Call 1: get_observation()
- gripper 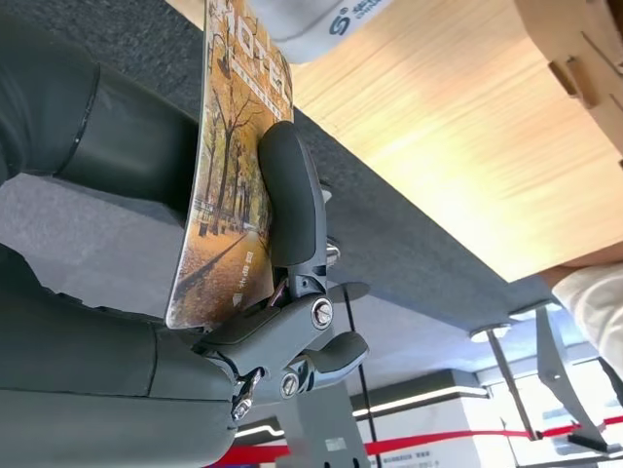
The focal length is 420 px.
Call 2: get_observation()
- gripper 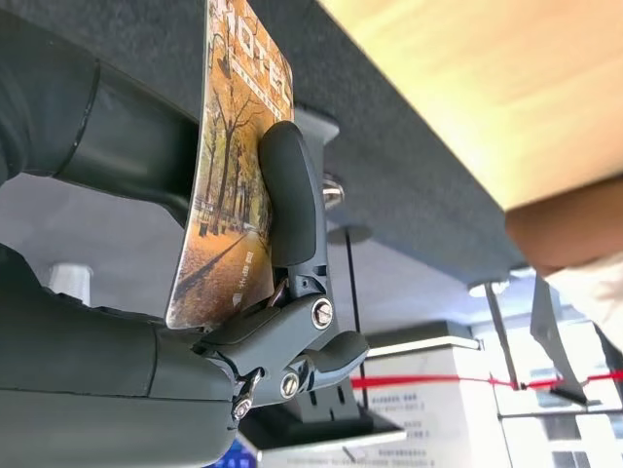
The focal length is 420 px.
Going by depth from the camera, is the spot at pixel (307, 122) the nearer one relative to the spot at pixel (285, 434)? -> No
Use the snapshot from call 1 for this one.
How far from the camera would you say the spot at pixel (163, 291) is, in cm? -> Roughly 193.6 cm
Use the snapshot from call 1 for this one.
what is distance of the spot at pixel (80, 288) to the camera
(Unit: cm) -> Roughly 178.0 cm
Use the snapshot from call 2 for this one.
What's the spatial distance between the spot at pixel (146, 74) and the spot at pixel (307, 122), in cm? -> Roughly 52.7 cm
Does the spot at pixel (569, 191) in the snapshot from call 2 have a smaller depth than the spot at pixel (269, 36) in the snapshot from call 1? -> No
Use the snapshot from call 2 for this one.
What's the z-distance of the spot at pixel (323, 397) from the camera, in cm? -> Roughly 103.1 cm
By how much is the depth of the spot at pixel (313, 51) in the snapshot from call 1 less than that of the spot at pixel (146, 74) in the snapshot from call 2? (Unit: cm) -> 98.2 cm
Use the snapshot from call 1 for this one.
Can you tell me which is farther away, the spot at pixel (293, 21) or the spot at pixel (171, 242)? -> The spot at pixel (171, 242)
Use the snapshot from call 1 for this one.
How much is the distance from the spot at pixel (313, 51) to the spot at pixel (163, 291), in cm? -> Roughly 193.3 cm
